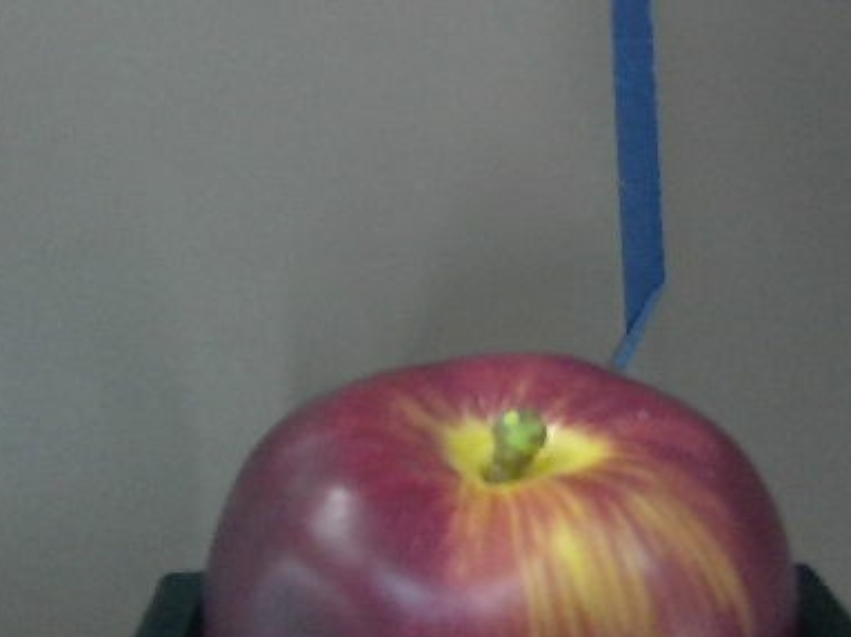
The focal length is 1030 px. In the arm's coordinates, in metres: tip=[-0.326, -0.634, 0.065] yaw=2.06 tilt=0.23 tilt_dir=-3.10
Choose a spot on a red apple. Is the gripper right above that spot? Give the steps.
Red apple: pixel (501, 589)
Spot straight below the gripper: (481, 604)
Offset right in the image ≈ -0.002 m
Offset up in the image ≈ 0.009 m
Image right, in the arm's axes = (cos(yaw), sin(yaw)) = (cos(2.06), sin(2.06)) = (-0.470, 0.883)
Image up, in the arm's axes = (-sin(yaw), cos(yaw)) = (-0.883, -0.470)
Move = offset right × image right + offset up × image up = -0.002 × (-0.470, 0.883) + 0.009 × (-0.883, -0.470) = (-0.007, -0.006) m
Goal = tip + move = (-0.326, -0.634) + (-0.007, -0.006) = (-0.333, -0.640) m
Length of the move = √((-0.007)² + (-0.006)²) = 0.009 m
Lined up (within 0.02 m)? 0.009 < 0.02, so yes
